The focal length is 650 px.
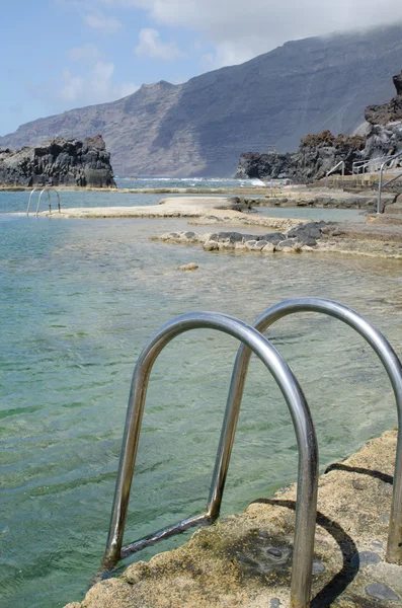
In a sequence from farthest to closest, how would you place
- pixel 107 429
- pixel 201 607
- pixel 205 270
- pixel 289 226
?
pixel 289 226 > pixel 205 270 > pixel 107 429 > pixel 201 607

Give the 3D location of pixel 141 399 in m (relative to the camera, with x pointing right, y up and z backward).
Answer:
(-0.21, -0.34, -2.28)

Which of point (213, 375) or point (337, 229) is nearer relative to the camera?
point (213, 375)

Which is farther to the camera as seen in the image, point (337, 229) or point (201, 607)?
point (337, 229)

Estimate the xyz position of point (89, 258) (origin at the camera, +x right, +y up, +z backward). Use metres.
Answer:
(-2.43, 0.98, -14.09)

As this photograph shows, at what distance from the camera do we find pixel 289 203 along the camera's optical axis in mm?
38094

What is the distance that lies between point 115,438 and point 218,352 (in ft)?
7.48

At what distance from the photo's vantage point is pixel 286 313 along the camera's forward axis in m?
2.35

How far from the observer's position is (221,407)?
478 centimetres

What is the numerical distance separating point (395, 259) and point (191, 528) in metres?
11.4

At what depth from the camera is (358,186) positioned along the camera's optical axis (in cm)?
4072

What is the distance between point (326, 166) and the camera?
78.9 meters

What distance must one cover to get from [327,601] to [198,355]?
429 cm

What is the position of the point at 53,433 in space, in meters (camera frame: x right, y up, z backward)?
(-0.97, -0.85, -4.24)

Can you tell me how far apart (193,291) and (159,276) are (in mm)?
1749

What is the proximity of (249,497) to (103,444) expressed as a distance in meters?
1.13

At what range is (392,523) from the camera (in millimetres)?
2180

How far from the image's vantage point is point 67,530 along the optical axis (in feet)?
9.80

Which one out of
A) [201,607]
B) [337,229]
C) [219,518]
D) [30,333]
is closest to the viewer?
[201,607]

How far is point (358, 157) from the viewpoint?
7438cm

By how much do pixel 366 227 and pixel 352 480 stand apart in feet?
49.0

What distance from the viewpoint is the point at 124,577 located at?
81.0 inches

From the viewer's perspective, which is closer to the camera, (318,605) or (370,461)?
(318,605)
